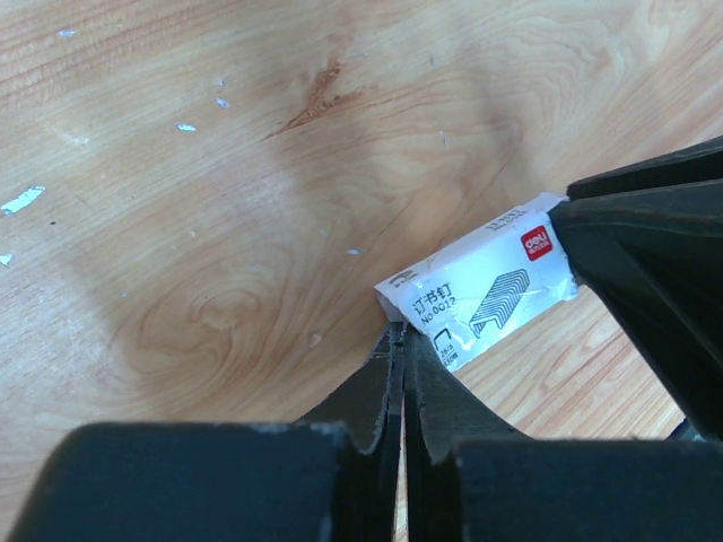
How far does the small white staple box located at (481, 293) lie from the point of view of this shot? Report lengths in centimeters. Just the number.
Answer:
13.8
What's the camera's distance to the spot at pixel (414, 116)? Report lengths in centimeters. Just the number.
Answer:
14.7
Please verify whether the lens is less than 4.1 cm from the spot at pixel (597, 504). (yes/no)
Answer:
Yes
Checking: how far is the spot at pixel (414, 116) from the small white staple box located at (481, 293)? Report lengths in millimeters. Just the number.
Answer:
57
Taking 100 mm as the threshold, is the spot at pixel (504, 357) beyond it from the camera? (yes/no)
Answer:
Yes
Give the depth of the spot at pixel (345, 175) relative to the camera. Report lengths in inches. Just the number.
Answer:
5.5
